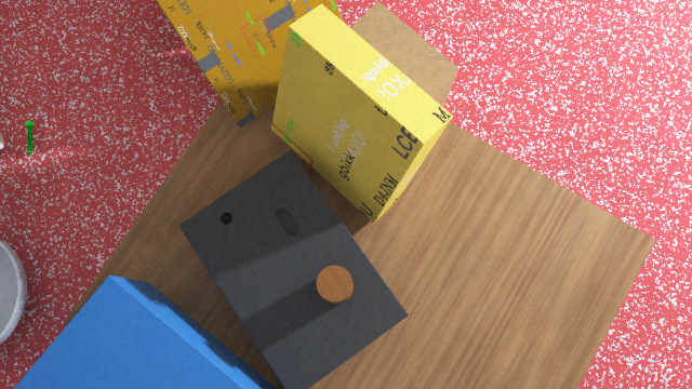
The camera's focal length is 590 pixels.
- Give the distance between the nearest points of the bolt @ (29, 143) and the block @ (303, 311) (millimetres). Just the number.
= 142
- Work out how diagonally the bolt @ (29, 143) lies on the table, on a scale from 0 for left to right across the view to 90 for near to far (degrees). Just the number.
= 83
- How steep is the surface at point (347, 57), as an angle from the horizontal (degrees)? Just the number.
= 19
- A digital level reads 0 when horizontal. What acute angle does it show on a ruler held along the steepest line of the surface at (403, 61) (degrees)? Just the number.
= 0
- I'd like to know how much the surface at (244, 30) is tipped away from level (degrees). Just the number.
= 61
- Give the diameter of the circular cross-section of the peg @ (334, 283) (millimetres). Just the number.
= 22
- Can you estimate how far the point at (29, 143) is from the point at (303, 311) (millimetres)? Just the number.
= 253
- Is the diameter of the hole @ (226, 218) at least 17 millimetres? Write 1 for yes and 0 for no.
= 0
